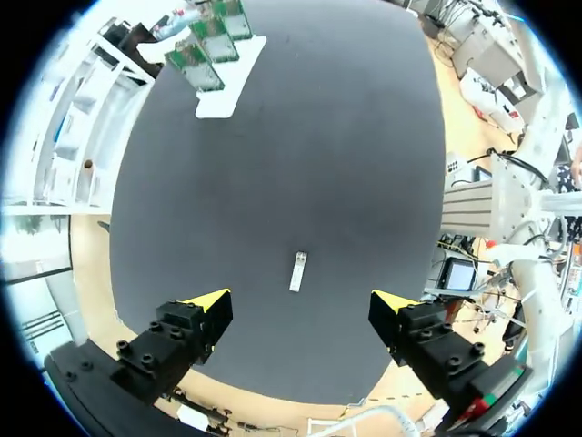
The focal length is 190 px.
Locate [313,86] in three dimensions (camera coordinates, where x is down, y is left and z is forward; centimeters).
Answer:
(-23.7, -2.3, 27.1)

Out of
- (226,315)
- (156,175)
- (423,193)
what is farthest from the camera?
(156,175)

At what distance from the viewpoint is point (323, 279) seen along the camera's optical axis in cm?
27.2

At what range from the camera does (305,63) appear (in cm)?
27.1

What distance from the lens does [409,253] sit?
0.26 meters

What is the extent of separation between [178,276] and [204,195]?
153 mm

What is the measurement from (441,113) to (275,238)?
39.9 cm

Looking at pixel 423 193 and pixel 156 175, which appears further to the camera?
pixel 156 175

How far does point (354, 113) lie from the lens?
0.879ft

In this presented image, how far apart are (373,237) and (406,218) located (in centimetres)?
6.3

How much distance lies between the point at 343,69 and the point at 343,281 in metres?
0.37

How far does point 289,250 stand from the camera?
274 millimetres

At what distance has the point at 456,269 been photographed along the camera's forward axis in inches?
25.07

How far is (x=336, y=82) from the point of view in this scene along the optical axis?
0.880 feet

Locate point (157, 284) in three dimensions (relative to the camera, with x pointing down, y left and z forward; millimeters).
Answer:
(122, 280, 286)

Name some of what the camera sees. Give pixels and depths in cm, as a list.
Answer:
- module (298, 271): 26.6 cm

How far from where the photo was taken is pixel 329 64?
0.880 feet
